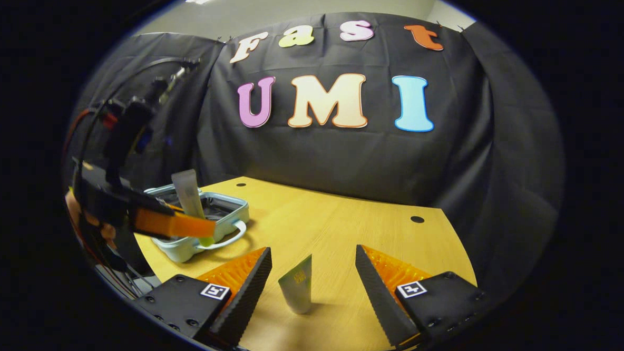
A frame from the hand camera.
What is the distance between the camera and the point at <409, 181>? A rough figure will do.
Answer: ~26 in
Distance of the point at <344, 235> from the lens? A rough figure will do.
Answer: ~18 in
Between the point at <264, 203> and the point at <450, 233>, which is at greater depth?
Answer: the point at <264, 203>
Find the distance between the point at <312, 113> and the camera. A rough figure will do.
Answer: ~30 in
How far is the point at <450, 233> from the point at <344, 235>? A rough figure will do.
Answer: ~15 in
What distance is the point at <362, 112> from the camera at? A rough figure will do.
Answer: ~27 in
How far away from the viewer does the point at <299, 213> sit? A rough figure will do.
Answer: ~23 in
